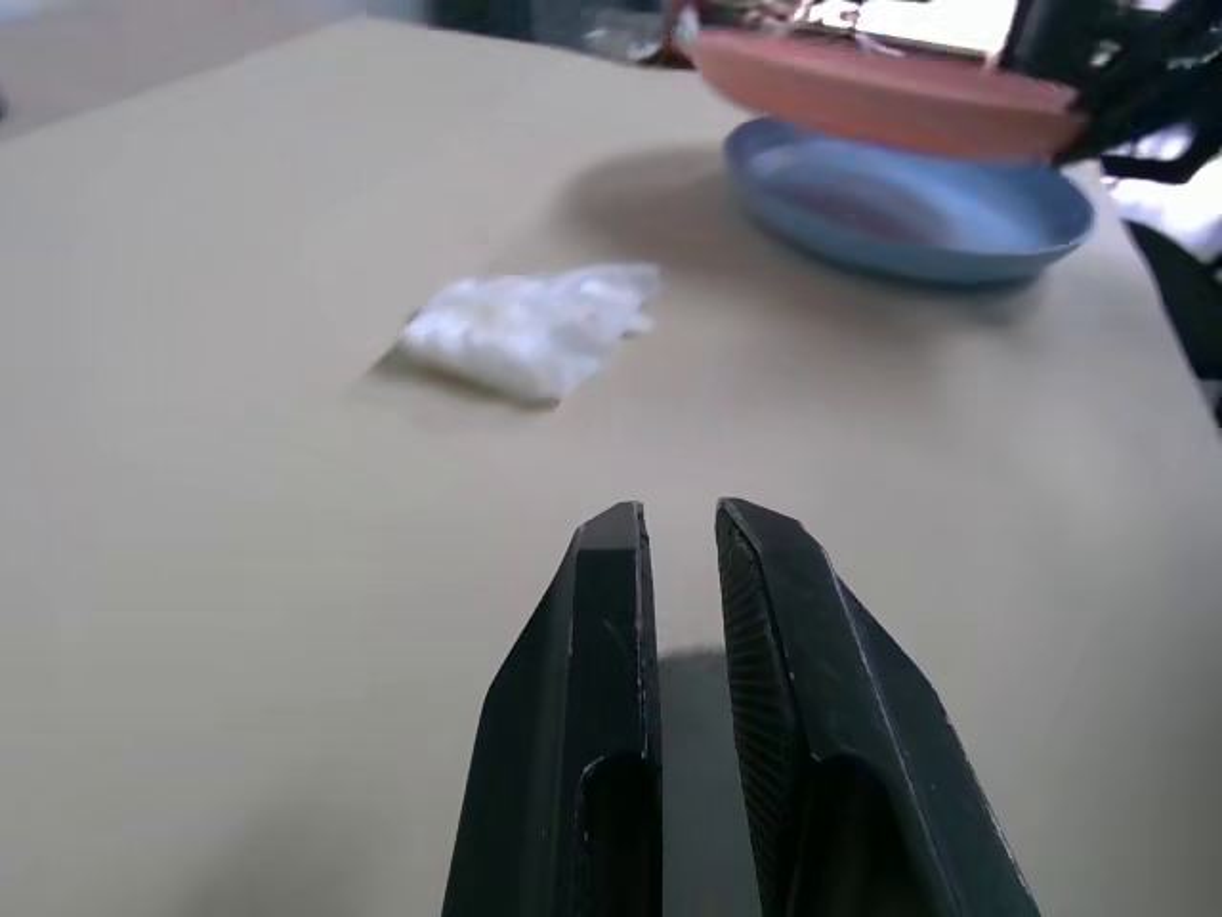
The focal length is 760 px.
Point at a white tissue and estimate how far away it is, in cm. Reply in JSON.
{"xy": [527, 339], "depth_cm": 27.4}
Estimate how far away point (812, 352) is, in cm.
29.3
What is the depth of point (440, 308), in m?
0.28
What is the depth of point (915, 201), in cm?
41.0
